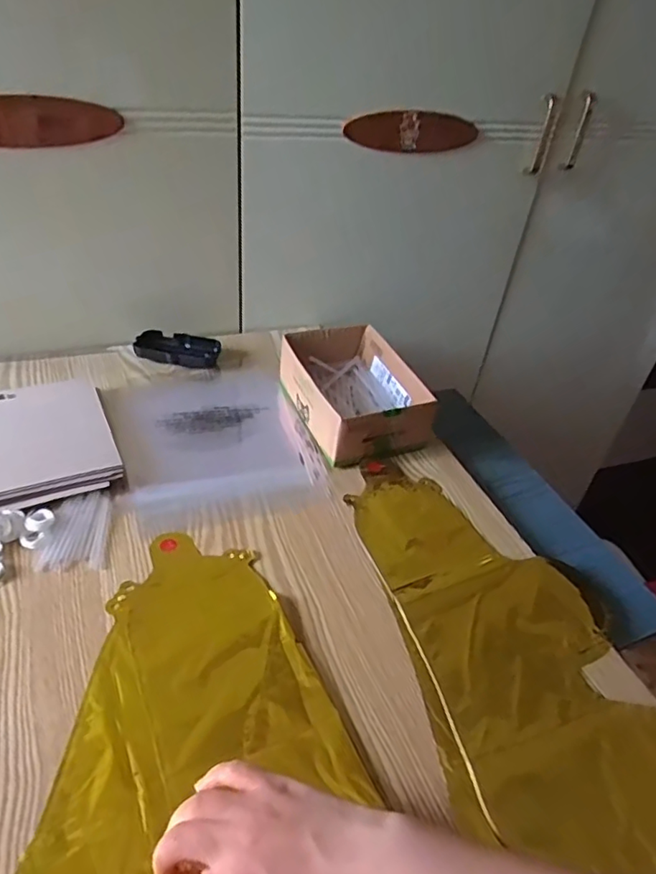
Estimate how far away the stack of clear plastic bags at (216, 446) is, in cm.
65.7
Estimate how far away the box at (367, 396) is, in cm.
68.3
